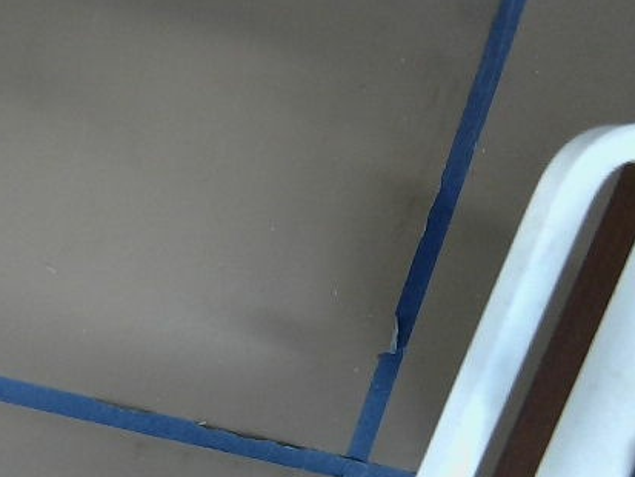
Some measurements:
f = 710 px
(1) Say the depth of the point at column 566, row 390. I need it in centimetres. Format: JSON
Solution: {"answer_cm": 18.8}
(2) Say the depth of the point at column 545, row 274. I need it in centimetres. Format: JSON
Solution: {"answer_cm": 14.6}
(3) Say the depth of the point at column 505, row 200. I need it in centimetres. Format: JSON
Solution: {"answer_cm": 29.8}
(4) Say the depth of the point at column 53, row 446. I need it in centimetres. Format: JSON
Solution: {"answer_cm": 28.3}
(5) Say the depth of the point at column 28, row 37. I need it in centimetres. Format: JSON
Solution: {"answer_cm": 25.5}
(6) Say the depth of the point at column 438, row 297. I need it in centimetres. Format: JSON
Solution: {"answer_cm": 30.0}
